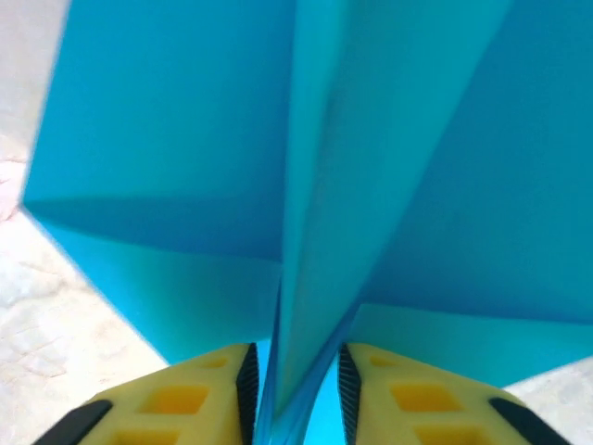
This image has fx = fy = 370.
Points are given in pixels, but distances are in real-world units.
The vector from the spot at pixel [300, 354] to the spot at pixel [140, 140] has a length of 6.2 centimetres.
A straight line from the spot at pixel [98, 403] to the spot at pixel [467, 38] would be 9.1 centimetres long.
The image puts the spot at pixel [560, 272] at a depth of 7.8 centimetres.
From where the picture was taken, the spot at pixel [136, 197] is about 9.1 centimetres away.
Measured in 3D, the distance from the spot at pixel [166, 411] to the spot at pixel [136, 197] is 5.0 centimetres.
Between the spot at pixel [98, 403] and the spot at pixel [140, 140], the one closer to the camera is the spot at pixel [98, 403].
